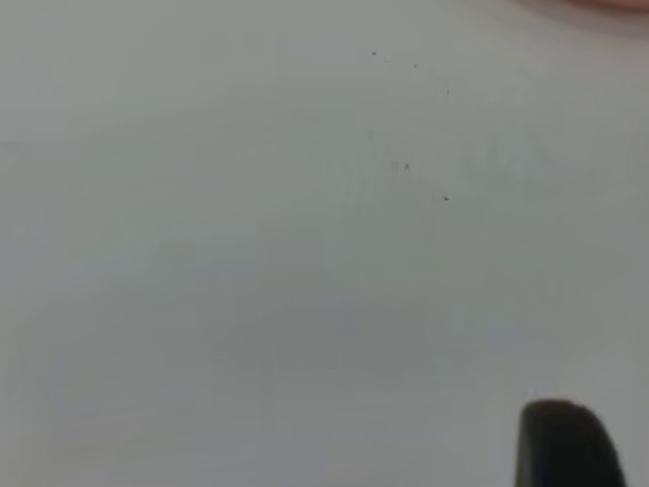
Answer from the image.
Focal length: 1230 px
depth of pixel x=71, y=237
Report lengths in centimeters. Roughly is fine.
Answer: 47
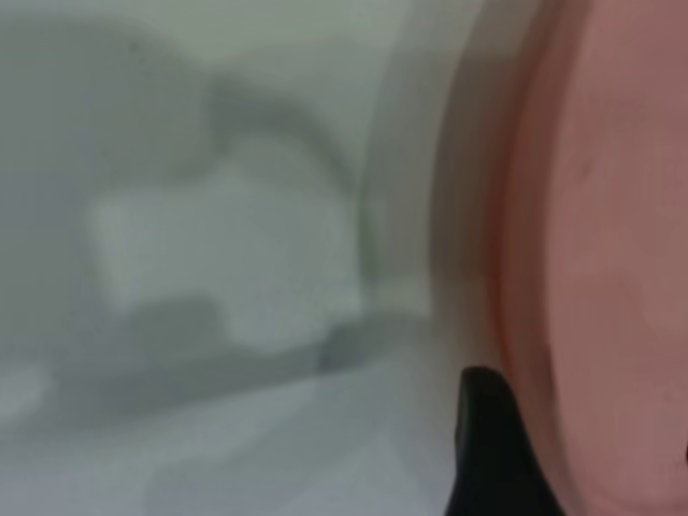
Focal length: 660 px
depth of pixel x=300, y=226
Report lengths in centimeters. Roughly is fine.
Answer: 13
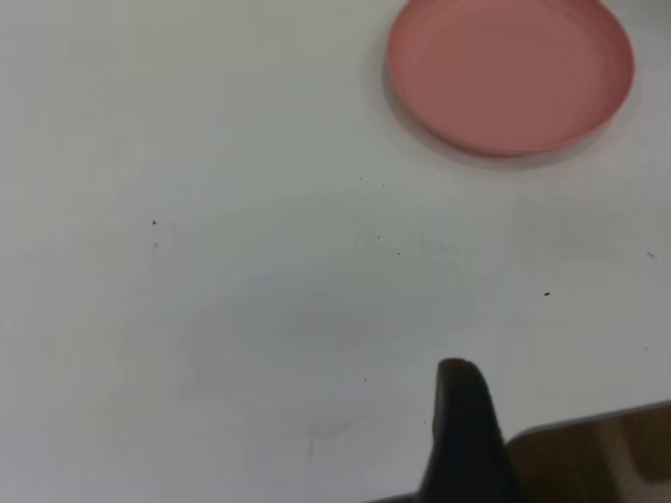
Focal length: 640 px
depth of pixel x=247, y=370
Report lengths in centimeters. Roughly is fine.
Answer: 44
